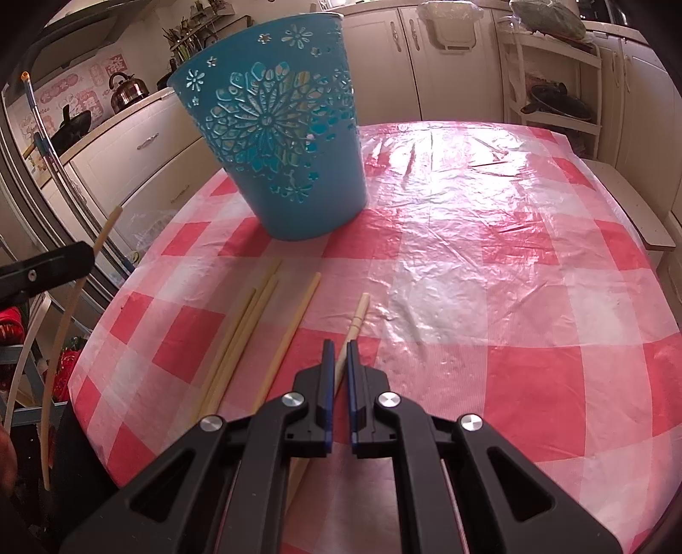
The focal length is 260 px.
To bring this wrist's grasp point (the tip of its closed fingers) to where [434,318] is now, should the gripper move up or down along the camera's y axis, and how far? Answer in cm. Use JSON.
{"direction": "up", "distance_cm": 1.9}

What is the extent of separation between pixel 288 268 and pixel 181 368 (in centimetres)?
10.8

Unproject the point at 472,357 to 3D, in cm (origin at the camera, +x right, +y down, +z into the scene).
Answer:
(6.3, 3.5, 11.1)

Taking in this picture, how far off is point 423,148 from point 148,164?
1.23 metres

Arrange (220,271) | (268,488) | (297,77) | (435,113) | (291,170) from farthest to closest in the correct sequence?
(435,113)
(220,271)
(291,170)
(297,77)
(268,488)

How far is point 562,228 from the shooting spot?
139 millimetres

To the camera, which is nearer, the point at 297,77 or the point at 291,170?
the point at 297,77

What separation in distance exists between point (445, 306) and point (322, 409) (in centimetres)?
9.0

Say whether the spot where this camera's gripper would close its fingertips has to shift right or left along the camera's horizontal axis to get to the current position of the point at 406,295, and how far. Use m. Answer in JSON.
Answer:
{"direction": "right", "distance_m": 0.036}

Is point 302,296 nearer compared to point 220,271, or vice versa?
point 302,296

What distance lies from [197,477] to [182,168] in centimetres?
144.0

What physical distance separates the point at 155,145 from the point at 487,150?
1.34m

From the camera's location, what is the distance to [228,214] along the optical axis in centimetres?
27.4

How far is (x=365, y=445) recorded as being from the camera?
0.07 metres

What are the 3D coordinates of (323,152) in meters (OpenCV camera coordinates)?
(-0.012, -0.087, 0.155)

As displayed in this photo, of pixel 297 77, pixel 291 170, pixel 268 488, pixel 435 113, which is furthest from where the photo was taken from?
pixel 435 113

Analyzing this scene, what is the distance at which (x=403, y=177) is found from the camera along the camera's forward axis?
0.23 m

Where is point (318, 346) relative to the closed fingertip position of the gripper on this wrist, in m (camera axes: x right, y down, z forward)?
(-0.014, -0.003, 0.011)

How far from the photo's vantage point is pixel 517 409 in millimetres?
87

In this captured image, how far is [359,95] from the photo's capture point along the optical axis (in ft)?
2.99

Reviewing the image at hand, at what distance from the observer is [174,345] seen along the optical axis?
0.17m

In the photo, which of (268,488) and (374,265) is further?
(374,265)

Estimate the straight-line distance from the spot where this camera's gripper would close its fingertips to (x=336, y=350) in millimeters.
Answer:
8

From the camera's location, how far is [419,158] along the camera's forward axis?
0.25 metres

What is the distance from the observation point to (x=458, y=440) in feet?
0.20

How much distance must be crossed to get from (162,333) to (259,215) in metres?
0.13

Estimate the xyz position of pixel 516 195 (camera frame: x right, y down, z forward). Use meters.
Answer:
(0.147, -0.075, 0.174)
